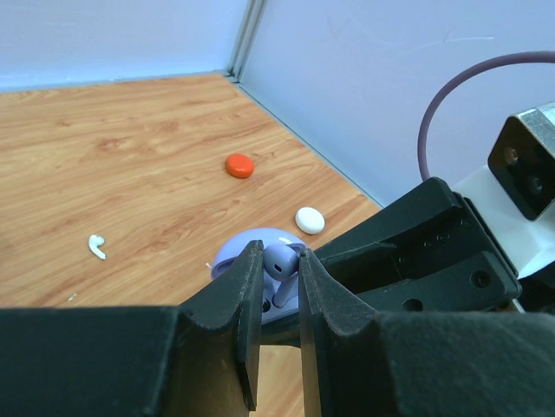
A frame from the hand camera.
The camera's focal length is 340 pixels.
Query: camera to the surface at x=9, y=198 longer than camera to the lavender earbud at x=284, y=261? True or false?
Result: true
Query: When you look at this picture and think about how far things are from the camera, which would you say is nearer, the surface at x=73, y=194 or the surface at x=535, y=251?
Result: surface at x=535, y=251
Query: Tell me the distance from the viewpoint to the surface at x=228, y=129. Give it in cm. Leave out the unit.
Result: 66.2
